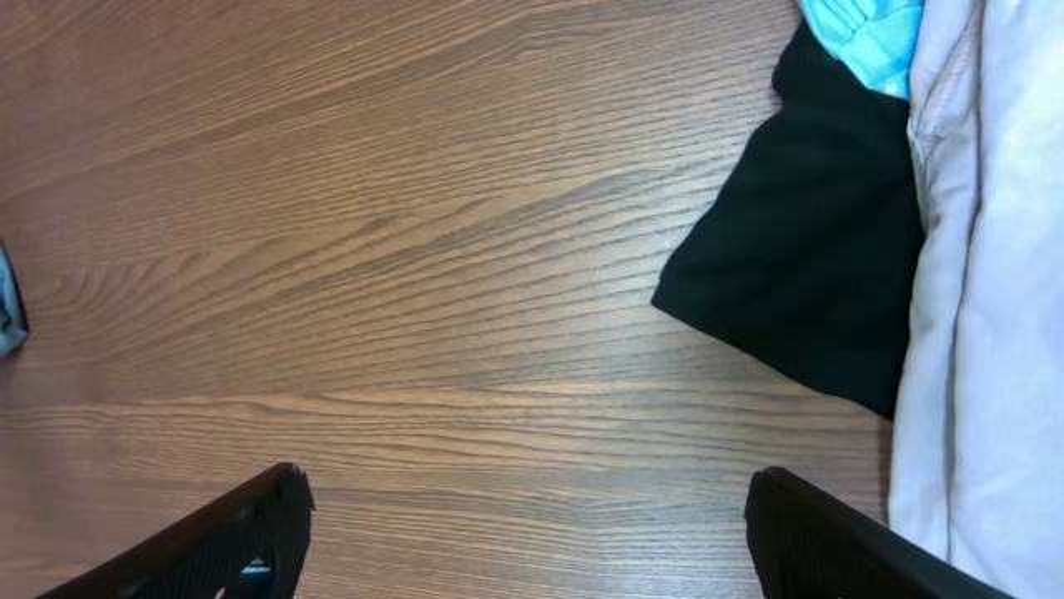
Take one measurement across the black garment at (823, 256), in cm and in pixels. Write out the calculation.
Physical size ≈ 13.6 cm
Opposite edges: (767, 363), (904, 102)
Size in pixels = sqrt((904 - 767)^2 + (363 - 102)^2) = 295 px
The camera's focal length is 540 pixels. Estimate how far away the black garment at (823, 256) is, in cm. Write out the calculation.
Depth = focal length * physical size / size in pixels = 540 * 13.6 / 295 = 24.9 cm
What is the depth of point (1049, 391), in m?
0.217
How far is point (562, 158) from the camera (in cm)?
31.8
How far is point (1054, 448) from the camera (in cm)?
22.2
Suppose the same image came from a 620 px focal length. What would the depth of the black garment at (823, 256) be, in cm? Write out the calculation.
Depth = focal length * physical size / size in pixels = 620 * 13.6 / 295 = 28.6 cm
